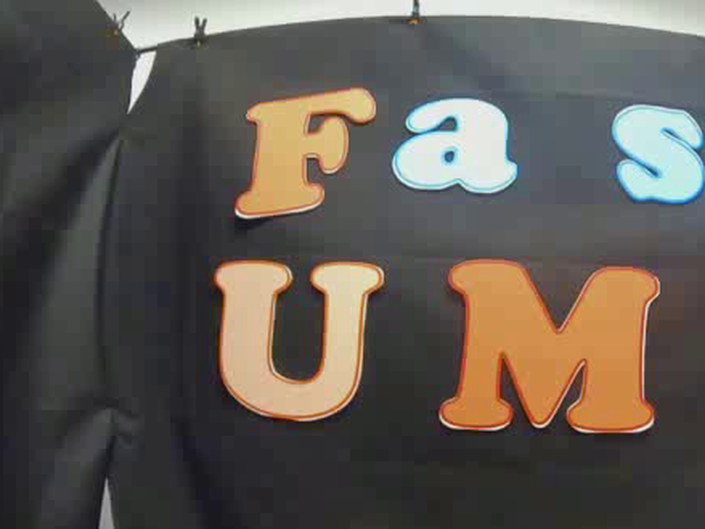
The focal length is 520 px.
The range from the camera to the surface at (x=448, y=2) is 1064mm.
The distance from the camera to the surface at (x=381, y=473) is 769mm.
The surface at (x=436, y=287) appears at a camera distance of 803mm.
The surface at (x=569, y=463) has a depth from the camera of 689mm.
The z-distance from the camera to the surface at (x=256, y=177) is 919mm.
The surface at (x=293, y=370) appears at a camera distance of 843mm.
